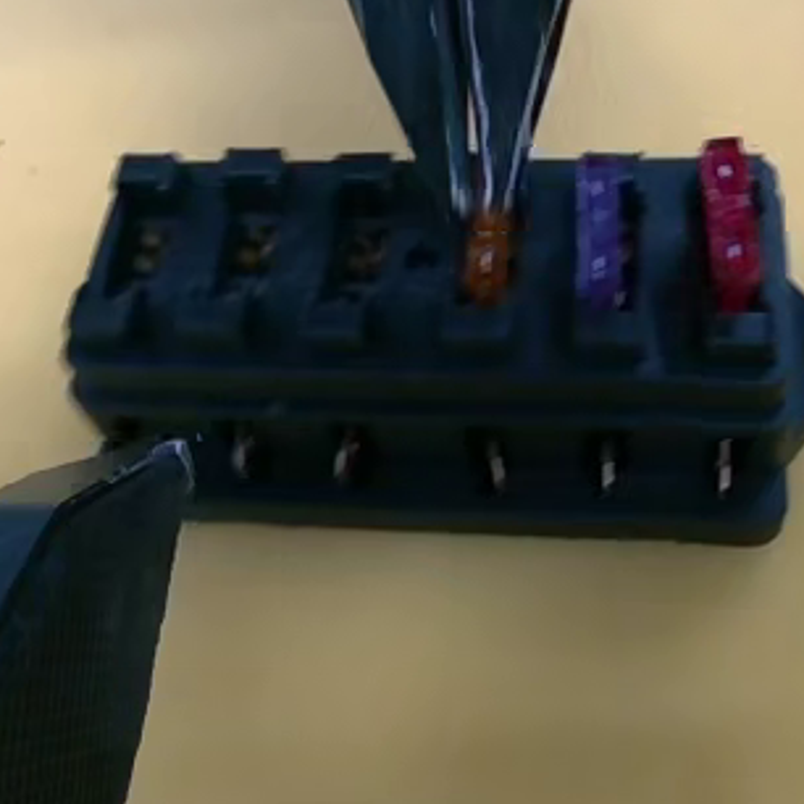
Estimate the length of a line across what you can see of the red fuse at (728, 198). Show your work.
Real span ≈ 2.1 cm
Edges: (722, 137), (740, 310)
Span in pixels = sqrt((740 - 722)^2 + (310 - 137)^2) = 174 px
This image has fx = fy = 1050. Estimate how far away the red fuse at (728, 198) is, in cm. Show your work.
Depth = focal length * real span / span in pixels = 1050 * 2.1 / 174 = 12.7 cm
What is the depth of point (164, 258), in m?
0.14
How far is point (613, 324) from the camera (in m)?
0.12
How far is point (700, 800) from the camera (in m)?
0.12
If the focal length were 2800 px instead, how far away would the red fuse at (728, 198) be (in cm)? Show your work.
Depth = focal length * real span / span in pixels = 2800 * 2.1 / 174 = 33.8 cm
